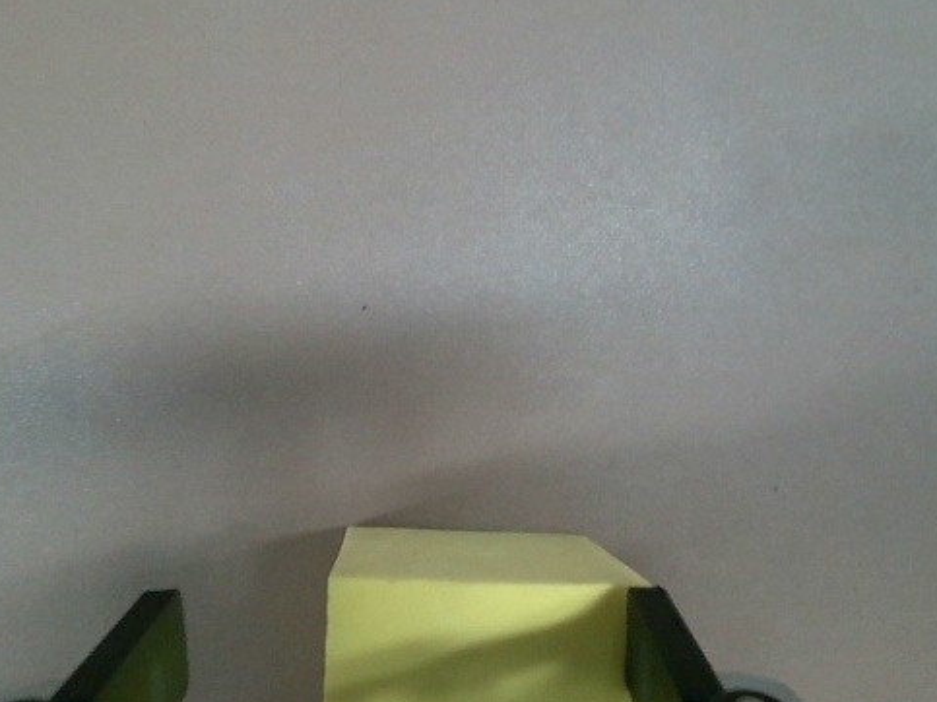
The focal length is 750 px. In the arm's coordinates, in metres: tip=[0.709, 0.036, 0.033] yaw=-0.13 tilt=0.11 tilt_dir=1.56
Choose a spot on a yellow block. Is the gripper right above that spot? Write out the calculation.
Yellow block: at (482, 662)
Spot straight below the gripper: (407, 598)
Gap right in the picture ~ 0.016 m
Gap up in the picture ~ -0.007 m
Picture right, in the arm's axes = (cos(yaw), sin(yaw)) = (cos(-0.13), sin(-0.13)) = (0.992, -0.130)
Picture up, in the arm's axes = (-sin(yaw), cos(yaw)) = (0.130, 0.992)
Move = gap right * picture right + gap up * picture up = 0.016 * (0.992, -0.130) + (-0.007) * (0.130, 0.992) = (0.015, -0.009) m
Target = tip + move = (0.709, 0.036) + (0.015, -0.009) = (0.724, 0.027) m
Length of the move = sqrt(0.015**2 + (-0.009)**2) = 0.017 m
Lined up (within 0.02 m)? 0.017 < 0.02, so yes
